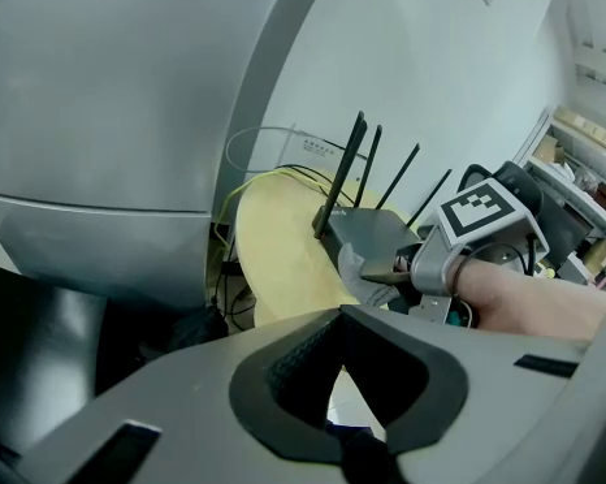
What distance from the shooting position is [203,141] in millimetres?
256

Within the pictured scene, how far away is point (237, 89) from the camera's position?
0.214 metres

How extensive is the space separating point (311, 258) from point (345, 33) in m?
0.599

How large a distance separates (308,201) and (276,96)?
13.08 inches

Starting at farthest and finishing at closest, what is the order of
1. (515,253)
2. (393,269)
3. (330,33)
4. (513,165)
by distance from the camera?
(513,165) → (330,33) → (393,269) → (515,253)

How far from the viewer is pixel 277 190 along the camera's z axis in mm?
432

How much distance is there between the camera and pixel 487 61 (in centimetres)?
36.4

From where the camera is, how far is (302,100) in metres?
0.492

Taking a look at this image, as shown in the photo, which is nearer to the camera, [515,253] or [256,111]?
[515,253]

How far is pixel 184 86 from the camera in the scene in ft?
0.618

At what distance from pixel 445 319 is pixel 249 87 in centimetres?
64.6

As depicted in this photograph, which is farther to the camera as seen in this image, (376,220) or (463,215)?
(376,220)

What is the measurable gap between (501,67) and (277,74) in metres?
0.992

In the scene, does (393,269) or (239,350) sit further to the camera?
(393,269)

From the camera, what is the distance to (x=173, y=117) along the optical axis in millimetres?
214

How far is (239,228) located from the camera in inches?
12.52

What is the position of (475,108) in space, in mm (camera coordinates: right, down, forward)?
(755, -579, 532)

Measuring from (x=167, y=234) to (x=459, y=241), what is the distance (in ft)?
1.455

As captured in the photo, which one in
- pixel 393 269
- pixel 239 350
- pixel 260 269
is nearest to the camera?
pixel 239 350

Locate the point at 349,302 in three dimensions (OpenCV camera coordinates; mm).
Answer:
(68, 94, 296)

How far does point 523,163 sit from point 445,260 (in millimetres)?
2225

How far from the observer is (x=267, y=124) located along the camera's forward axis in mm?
536

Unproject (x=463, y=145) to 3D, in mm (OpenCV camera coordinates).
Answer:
(775, -455, 677)
